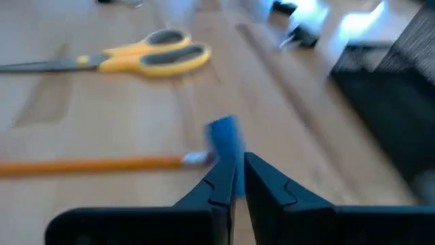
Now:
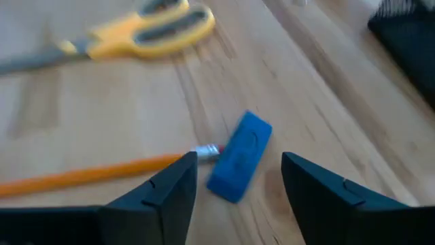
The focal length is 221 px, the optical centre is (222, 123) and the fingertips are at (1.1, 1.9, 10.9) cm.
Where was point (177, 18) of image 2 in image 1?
[179, 50]
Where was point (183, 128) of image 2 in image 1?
[175, 135]
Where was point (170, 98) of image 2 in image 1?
[166, 110]
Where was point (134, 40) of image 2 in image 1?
[141, 62]
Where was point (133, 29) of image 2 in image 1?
[140, 53]
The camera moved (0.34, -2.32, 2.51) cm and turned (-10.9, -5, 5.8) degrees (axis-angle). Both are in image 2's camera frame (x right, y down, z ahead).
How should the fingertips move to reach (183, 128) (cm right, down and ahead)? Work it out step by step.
Match in image 1: (175, 135)
Lens distortion: small
Without the rotation = (175, 135) rotated by (10.9, 5, -5.8) degrees = (194, 97)
Parallax in y = 97 − 128 = -31 px
Pixels from centre = 97 − 123 = -26 px
Depth = (focal length × move down − pixels from centre × move ahead) / parallax = (221 × (-2.32) − (-26) × 2.51) / (-31) = (-512.72 − (-65.26)) / (-31) = -447.46 / (-31) = 14.4 cm
Right of the camera = (x − centre x) × depth / focal length = (183 − 222) × 14.4 / 221 = -2.5 cm
Down from the camera = (y − centre y) × depth / focal length = (128 − 123) × 14.4 / 221 = 0.3 cm
Offset = (right, down, depth) − fingertips = (-2.5, 0.3, 14.4) − (1.1, 1.9, 10.9) = (-3.6, -1.6, 3.5) cm
Would closing now pinch that exact spot? no
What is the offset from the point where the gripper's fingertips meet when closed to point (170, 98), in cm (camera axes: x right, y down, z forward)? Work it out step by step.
Match in image 1: (166, 110)
Lens distortion: small
Without the rotation = (166, 110) rotated by (10.9, 5, -5.8) degrees = (182, 72)
Parallax in y = 72 − 98 = -26 px
Pixels from centre = 72 − 123 = -51 px
Depth = (focal length × move down − pixels from centre × move ahead) / parallax = (221 × (-2.32) − (-51) × 2.51) / (-26) = (-512.72 − (-128.01)) / (-26) = -384.71 / (-26) = 14.8 cm
Right of the camera = (x − centre x) × depth / focal length = (170 − 222) × 14.8 / 221 = -3.5 cm
Down from the camera = (y − centre y) × depth / focal length = (98 − 123) × 14.8 / 221 = -1.7 cm
Offset = (right, down, depth) − fingertips = (-3.5, -1.7, 14.8) − (1.1, 1.9, 10.9) = (-4.6, -3.6, 3.9) cm
Would closing now pinch that exact spot? no
